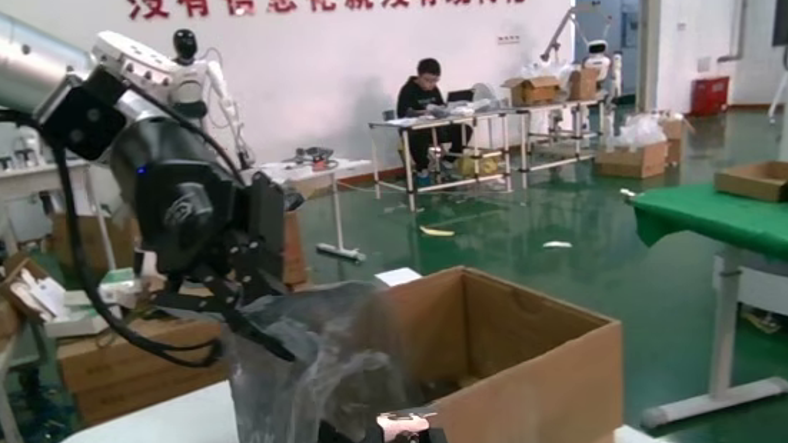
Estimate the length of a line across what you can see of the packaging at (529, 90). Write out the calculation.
Real size ~ 38.9 cm
Edges: (511, 92), (558, 88)
Size in the image = sqrt((558 - 511)**2 + (92 - 88)**2) = 47 px
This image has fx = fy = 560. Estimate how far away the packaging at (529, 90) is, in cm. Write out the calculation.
Distance = focal length * real size / size in the image = 560 * 38.9 / 47 = 463.5 cm
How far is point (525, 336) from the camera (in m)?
0.652
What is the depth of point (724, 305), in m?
1.614
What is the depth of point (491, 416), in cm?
47.2
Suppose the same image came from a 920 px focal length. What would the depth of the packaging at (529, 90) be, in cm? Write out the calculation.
Distance = focal length * real size / size in the image = 920 * 38.9 / 47 = 761.4 cm
